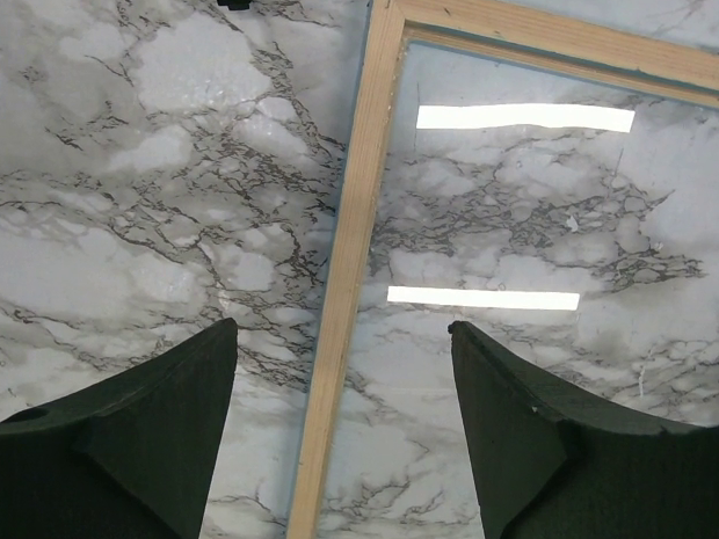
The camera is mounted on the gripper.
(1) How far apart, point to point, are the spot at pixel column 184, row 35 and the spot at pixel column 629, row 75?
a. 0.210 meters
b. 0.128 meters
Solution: a
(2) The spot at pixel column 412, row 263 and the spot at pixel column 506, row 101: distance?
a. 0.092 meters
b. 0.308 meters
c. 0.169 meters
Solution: a
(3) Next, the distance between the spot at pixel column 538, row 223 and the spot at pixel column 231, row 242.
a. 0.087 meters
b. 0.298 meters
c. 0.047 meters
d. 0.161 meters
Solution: d
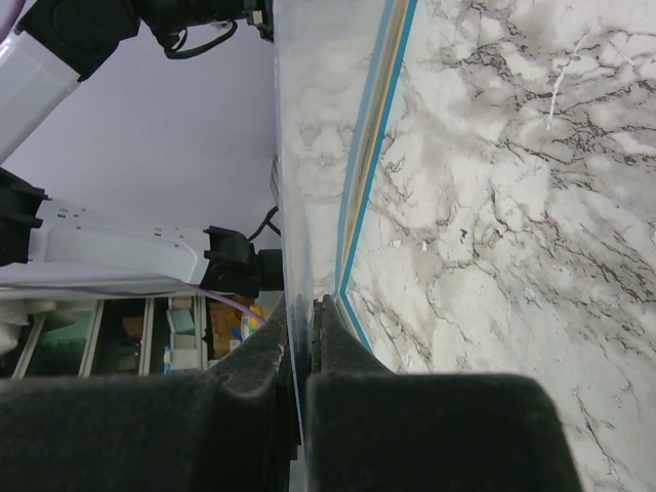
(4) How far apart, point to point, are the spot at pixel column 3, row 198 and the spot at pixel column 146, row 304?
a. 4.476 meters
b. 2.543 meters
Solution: b
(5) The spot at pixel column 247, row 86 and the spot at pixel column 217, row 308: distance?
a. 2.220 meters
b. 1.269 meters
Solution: a
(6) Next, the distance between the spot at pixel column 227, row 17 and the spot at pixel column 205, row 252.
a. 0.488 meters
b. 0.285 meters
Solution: b
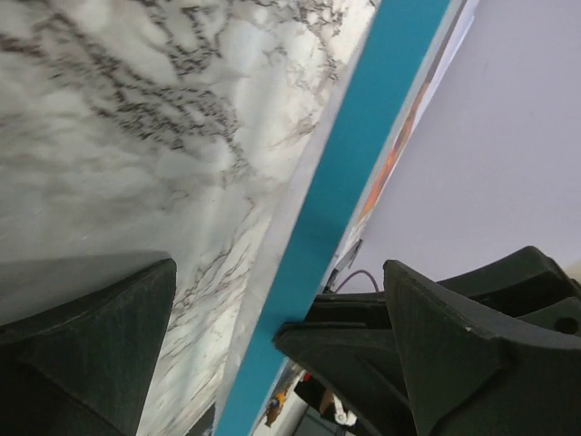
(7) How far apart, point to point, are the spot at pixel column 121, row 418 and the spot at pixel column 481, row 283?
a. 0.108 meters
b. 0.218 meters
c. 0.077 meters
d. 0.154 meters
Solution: d
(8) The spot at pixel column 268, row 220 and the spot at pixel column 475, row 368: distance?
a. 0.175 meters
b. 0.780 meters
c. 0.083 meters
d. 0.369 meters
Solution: a
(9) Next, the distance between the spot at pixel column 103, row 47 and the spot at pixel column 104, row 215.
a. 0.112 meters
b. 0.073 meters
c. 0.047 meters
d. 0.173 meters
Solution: c
